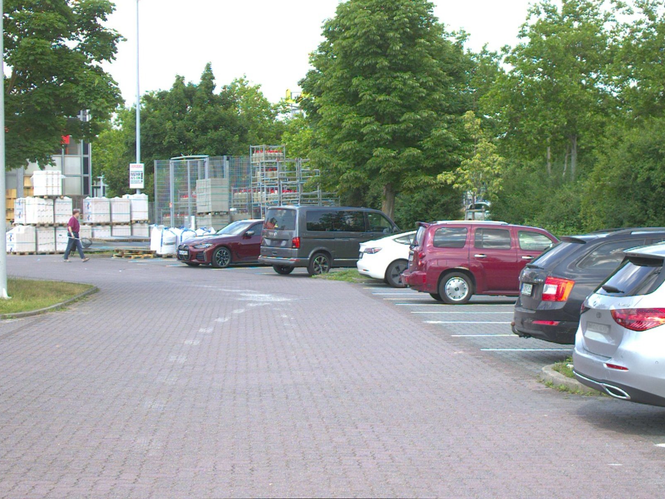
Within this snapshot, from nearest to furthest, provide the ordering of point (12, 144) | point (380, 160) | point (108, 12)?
point (12, 144) < point (108, 12) < point (380, 160)

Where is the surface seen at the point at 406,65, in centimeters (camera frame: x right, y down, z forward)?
(245, -604, 4704)

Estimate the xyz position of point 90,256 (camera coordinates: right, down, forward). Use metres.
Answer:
(-8.23, 0.23, 48.28)

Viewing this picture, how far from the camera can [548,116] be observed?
68.4 m

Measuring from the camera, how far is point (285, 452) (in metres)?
9.55

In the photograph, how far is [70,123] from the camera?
2919 centimetres

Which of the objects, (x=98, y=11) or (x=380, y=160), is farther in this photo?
(x=380, y=160)

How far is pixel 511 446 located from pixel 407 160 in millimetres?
36247

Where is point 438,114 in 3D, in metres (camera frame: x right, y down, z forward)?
(3.47, -4.39, 46.51)

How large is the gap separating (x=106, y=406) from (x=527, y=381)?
435 cm

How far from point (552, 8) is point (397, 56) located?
2620 centimetres

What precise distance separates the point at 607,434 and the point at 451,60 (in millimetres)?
37141

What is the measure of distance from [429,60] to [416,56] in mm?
725

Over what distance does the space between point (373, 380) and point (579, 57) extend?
55.2 metres

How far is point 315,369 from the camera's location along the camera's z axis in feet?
49.6

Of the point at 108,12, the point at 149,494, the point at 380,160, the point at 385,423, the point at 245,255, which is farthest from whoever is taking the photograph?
the point at 380,160

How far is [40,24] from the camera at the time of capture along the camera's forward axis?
1051 inches

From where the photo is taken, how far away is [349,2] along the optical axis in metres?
49.2

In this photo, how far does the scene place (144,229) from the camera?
193 ft

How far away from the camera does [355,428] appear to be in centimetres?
1074

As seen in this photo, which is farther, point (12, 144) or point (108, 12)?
point (108, 12)

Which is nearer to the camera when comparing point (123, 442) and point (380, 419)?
point (123, 442)

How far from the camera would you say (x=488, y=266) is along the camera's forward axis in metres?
26.7
